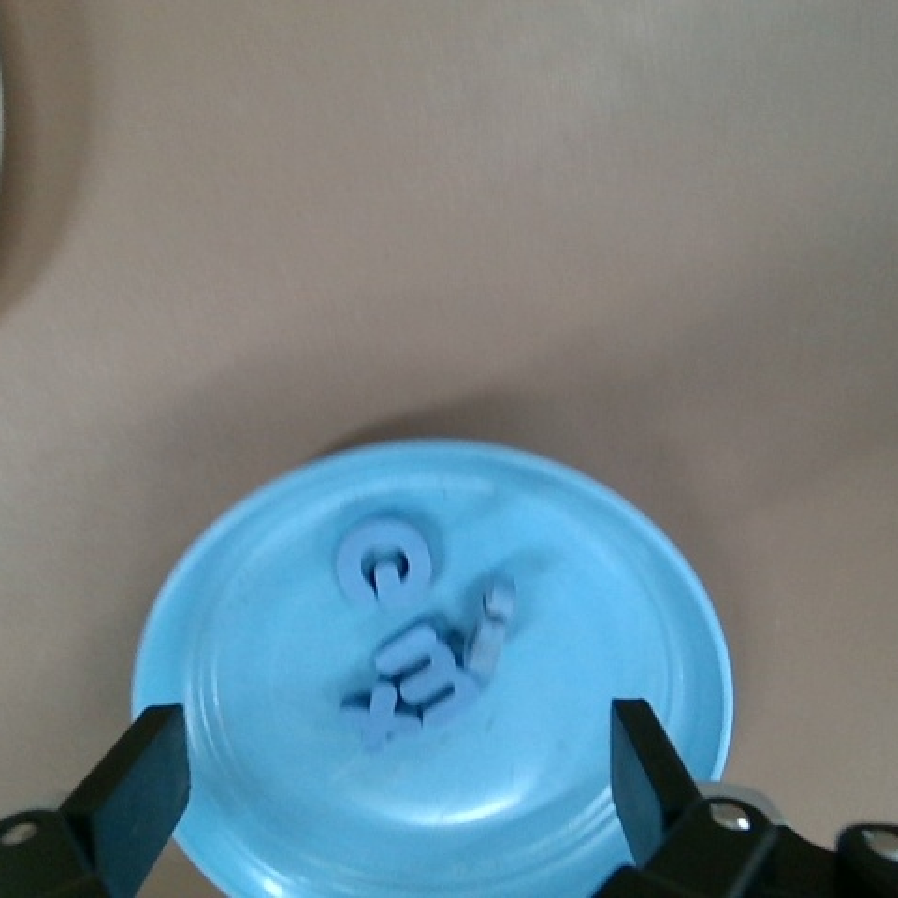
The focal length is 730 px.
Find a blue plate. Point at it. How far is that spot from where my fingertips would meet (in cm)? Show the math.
Where the fingertips would meet: pixel (399, 715), depth ~ 16.4 cm
Blue plate: pixel (487, 803), depth ~ 26.8 cm
Forward = object depth - fingertip depth = 26.8 - 16.4 = 10.4 cm
Right of the fingertips ~ 2.6 cm
Down from the fingertips ~ 7.1 cm
Distance = sqrt(forward**2 + right**2 + down**2) = sqrt(10.4**2 + 2.6**2 + 7.1**2) = 12.9 cm
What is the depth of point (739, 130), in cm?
21.7
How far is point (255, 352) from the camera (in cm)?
23.3
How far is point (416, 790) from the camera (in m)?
0.266
